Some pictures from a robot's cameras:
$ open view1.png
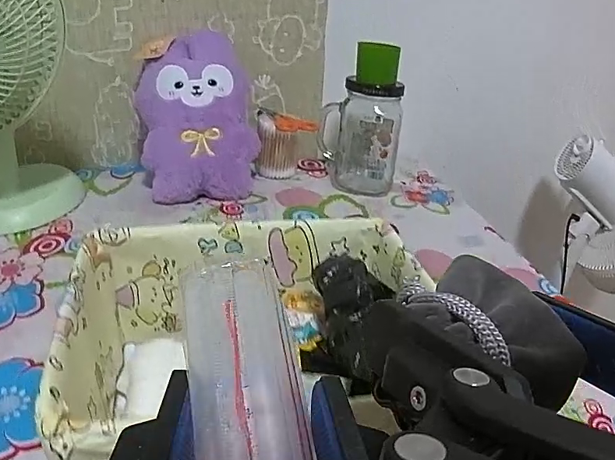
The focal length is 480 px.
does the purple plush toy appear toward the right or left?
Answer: left
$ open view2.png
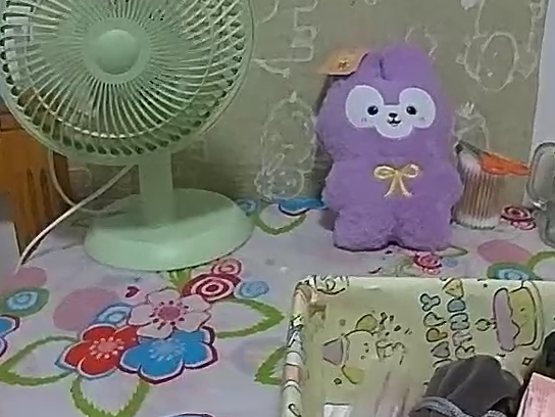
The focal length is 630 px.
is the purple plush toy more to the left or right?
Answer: right
